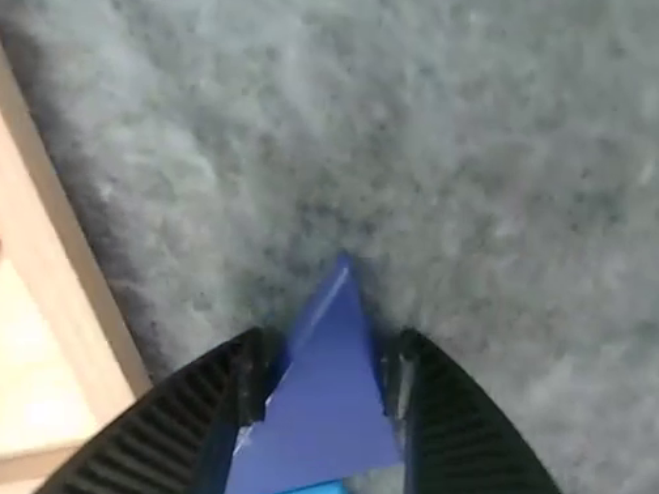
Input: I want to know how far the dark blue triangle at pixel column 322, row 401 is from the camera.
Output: 11.9 centimetres.
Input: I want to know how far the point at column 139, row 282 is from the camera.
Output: 11.1 centimetres.
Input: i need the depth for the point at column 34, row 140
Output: 9.8 centimetres.
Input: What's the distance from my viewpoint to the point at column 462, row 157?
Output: 10.2 centimetres.
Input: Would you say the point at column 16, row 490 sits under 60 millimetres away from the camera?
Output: No.
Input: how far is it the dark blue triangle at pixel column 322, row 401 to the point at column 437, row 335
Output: 2.7 centimetres.
